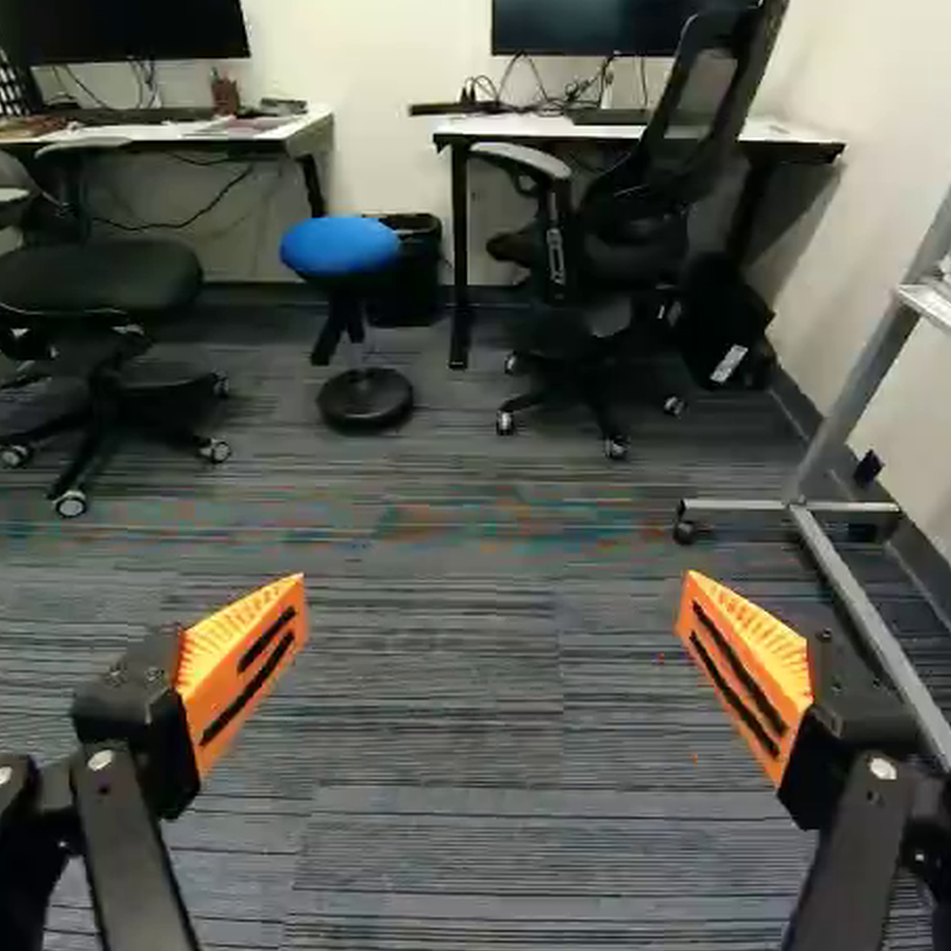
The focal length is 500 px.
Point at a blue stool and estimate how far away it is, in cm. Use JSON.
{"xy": [344, 254], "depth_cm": 127.4}
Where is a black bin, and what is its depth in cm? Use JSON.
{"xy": [405, 296], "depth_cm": 218.1}
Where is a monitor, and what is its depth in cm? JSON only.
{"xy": [65, 7], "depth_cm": 154.1}
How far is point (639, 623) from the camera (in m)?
1.141
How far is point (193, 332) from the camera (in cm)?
222.1
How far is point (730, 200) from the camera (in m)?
2.035
